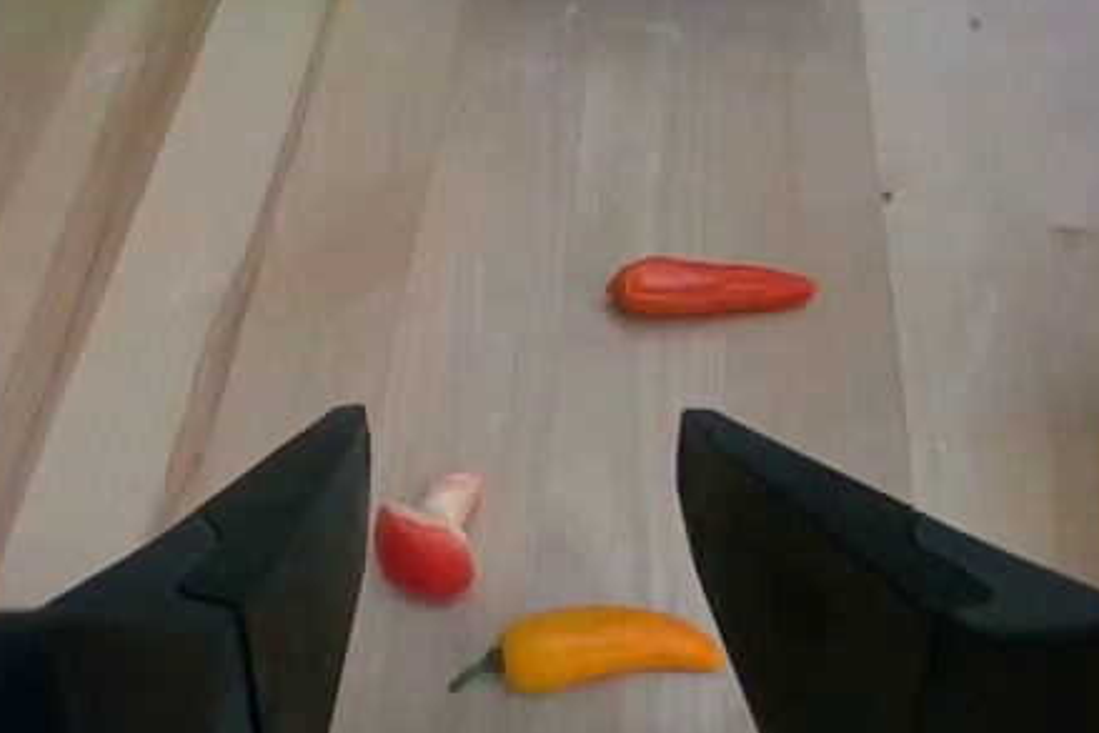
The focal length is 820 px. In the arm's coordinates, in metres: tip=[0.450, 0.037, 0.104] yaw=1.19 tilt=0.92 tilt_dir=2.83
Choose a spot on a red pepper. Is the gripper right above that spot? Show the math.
Red pepper: at (714, 288)
Where the gripper would land: (530, 608)
Gap right in the picture ≈ 0.056 m
Gap up in the picture ≈ 0.082 m
Picture right, in the arm's axes = (cos(yaw), sin(yaw)) = (cos(1.19), sin(1.19)) = (0.372, 0.928)
Picture up, in the arm's axes = (-sin(yaw), cos(yaw)) = (-0.928, 0.372)
Move = gap right × picture right + gap up × picture up = 0.056 × (0.372, 0.928) + 0.082 × (-0.928, 0.372) = (-0.055, 0.082) m
New position = tip + move = (0.450, 0.037) + (-0.055, 0.082) = (0.395, 0.119) m
Distance to move = √((-0.055)² + 0.082²) = 0.099 m
Lined up (within 0.02 m)? 0.099 ≥ 0.02, so no
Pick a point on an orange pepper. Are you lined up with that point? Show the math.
Orange pepper: at (609, 651)
Where the gripper would land: (530, 608)
Gap right in the picture ≈ 0.018 m
Gap up in the picture ≈ -0.012 m
Picture right, in the arm's axes = (cos(yaw), sin(yaw)) = (cos(1.19), sin(1.19)) = (0.372, 0.928)
Picture up, in the arm's axes = (-sin(yaw), cos(yaw)) = (-0.928, 0.372)
Move = gap right × picture right + gap up × picture up = 0.018 × (0.372, 0.928) + (-0.012) × (-0.928, 0.372) = (0.018, 0.012) m
New position = tip + move = (0.450, 0.037) + (0.018, 0.012) = (0.468, 0.049) m
Distance to move = √(0.018² + 0.012²) = 0.022 m
Lined up (within 0.02 m)? 0.022 ≥ 0.02, so no
